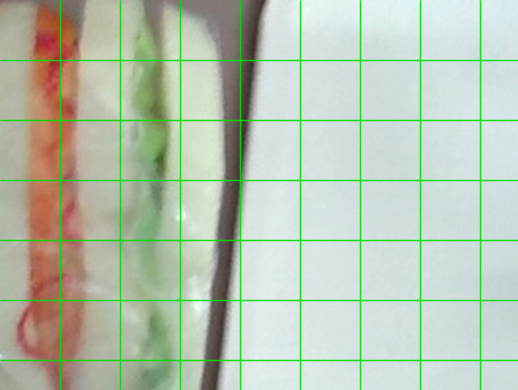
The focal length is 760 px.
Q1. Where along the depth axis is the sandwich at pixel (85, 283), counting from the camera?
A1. About 0.132m.

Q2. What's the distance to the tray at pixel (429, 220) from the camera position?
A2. About 0.346m.

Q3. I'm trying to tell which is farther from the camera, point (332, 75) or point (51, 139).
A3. Point (332, 75).

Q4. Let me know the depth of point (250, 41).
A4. About 0.305m.

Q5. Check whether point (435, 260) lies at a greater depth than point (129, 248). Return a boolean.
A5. True

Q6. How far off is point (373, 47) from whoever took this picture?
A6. About 0.314m.

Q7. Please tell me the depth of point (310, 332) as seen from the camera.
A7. About 0.354m.

